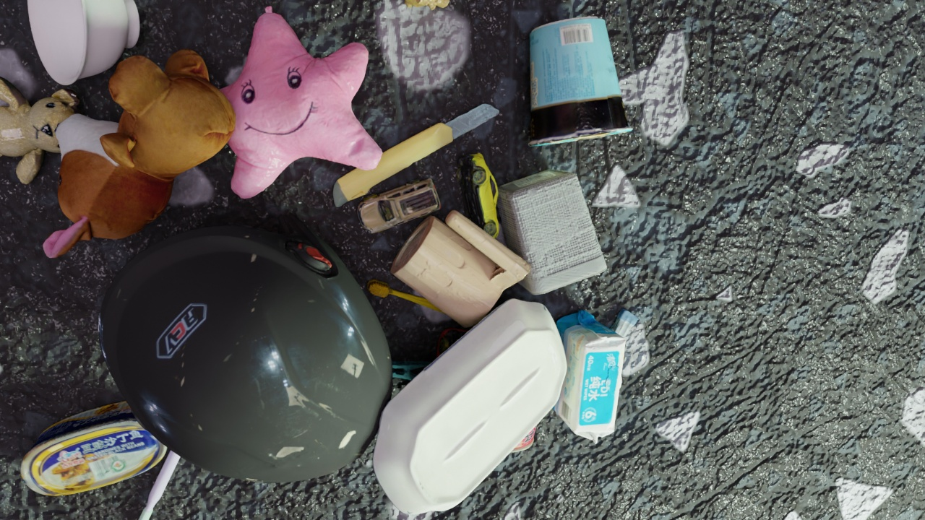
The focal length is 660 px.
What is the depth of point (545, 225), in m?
0.69
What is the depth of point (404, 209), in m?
0.71
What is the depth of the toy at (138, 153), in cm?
60.1
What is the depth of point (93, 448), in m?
0.69
